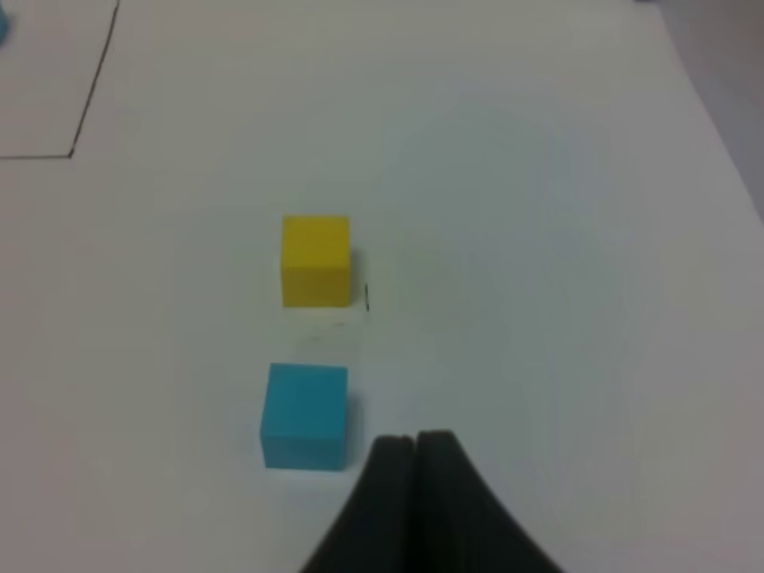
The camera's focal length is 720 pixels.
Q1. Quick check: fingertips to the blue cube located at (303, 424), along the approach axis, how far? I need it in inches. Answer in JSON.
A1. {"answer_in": 7.8}

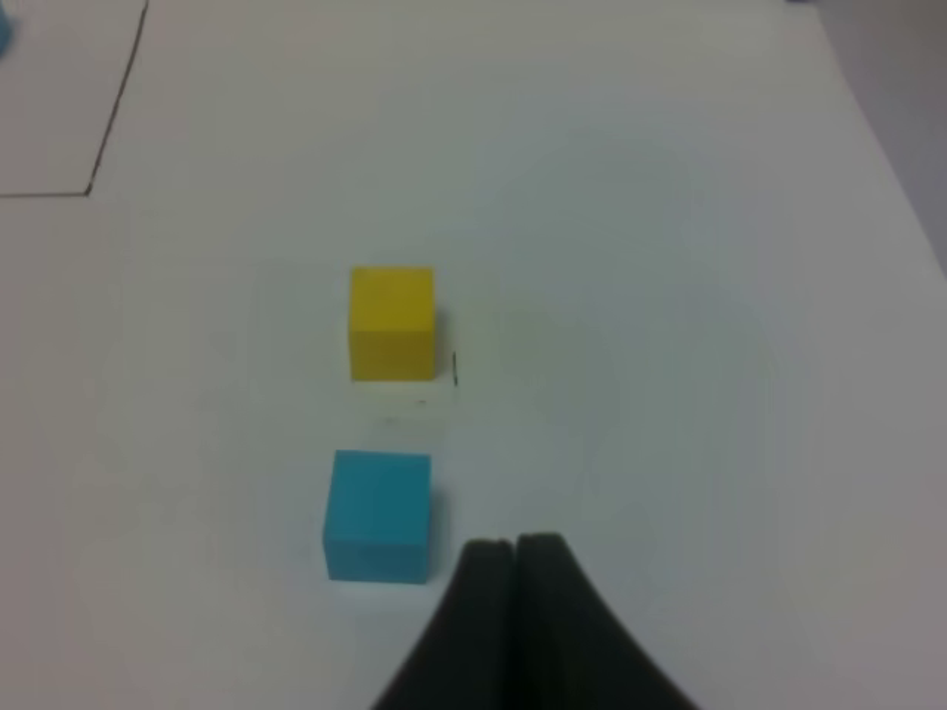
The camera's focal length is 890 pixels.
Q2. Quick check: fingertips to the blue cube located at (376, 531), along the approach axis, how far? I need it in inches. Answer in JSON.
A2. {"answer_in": 7.7}

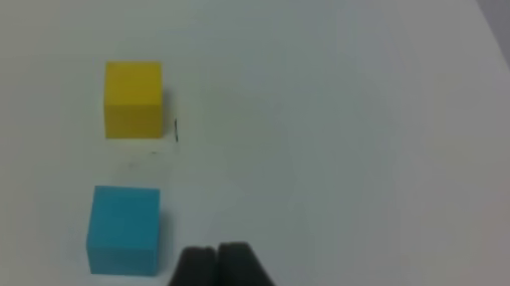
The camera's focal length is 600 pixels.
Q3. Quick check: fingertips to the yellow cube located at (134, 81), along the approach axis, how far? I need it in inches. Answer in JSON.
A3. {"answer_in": 11.8}

